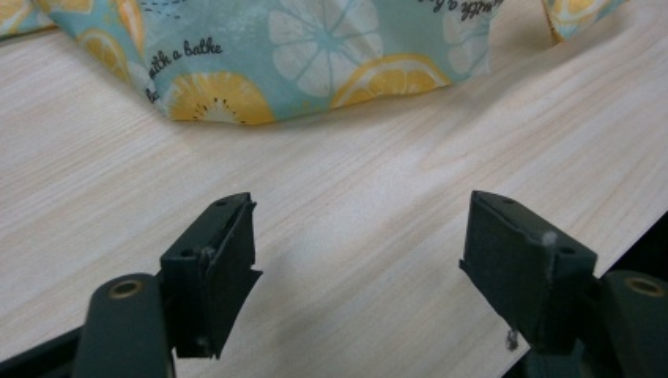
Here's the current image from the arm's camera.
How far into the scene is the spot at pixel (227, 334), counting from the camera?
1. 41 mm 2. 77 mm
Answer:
2
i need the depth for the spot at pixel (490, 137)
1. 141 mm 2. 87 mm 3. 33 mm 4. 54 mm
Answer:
1
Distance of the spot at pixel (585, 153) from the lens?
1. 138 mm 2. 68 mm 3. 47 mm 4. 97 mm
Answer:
1
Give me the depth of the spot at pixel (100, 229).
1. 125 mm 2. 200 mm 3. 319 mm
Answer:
1
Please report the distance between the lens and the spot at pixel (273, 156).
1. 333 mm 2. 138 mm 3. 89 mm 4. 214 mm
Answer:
2
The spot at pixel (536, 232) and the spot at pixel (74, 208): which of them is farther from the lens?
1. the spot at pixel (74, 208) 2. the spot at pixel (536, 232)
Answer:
1
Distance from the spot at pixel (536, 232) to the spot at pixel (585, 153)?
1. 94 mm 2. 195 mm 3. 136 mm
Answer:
1
